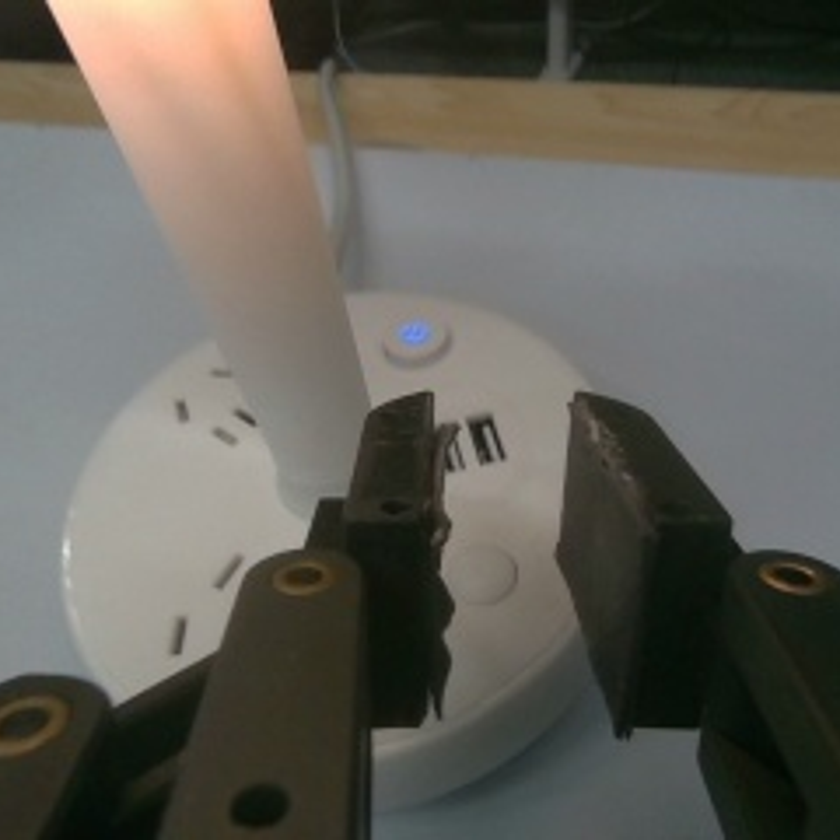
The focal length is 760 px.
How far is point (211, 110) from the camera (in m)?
0.09
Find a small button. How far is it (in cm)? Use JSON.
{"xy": [481, 568], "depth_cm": 13.9}
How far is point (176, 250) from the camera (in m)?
0.11
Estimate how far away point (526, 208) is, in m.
0.26
